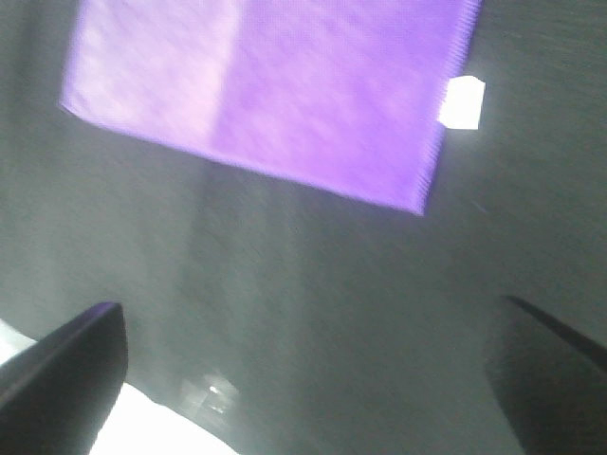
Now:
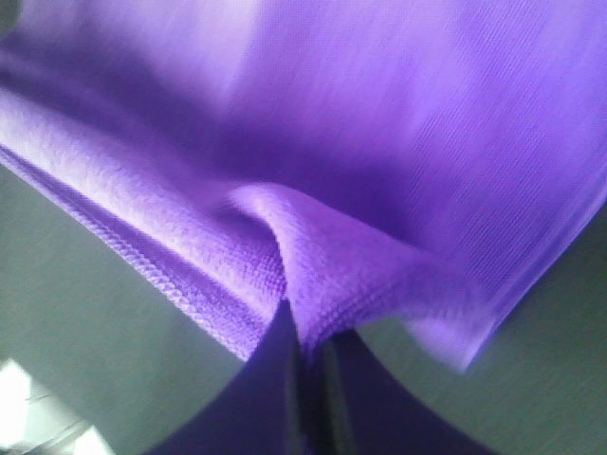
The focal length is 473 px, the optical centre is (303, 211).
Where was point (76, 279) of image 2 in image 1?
[120, 232]
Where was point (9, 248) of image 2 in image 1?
[67, 226]
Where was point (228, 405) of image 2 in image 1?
on the gripper
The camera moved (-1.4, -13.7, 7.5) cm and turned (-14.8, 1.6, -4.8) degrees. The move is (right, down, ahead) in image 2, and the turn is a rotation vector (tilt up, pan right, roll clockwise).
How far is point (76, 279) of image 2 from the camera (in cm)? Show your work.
Same point in image 1: (120, 232)
Lens distortion: small
Corrected for the turn = (120, 232) rotated by (14.8, -1.6, 4.8) degrees = (104, 91)
Parallax in y = 91 - 279 = -188 px
Pixels from centre = 91 - 211 = -120 px
Depth = (focal length × move down - pixels from centre × move ahead) / parallax = (473 × (-13.7) - (-120) × 7.5) / (-188) = (-6480.1 - (-900)) / (-188) = -5580.1 / (-188) = 29.7 cm
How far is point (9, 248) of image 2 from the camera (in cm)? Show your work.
Same point in image 1: (67, 226)
Lens distortion: small
Corrected for the turn = (67, 226) rotated by (14.8, -1.6, 4.8) degrees = (47, 80)
Parallax in y = 80 - 248 = -168 px
Pixels from centre = 80 - 211 = -131 px
Depth = (focal length × move down - pixels from centre × move ahead) / parallax = (473 × (-13.7) - (-131) × 7.5) / (-168) = (-6480.1 - (-982.5)) / (-168) = -5497.6 / (-168) = 32.7 cm
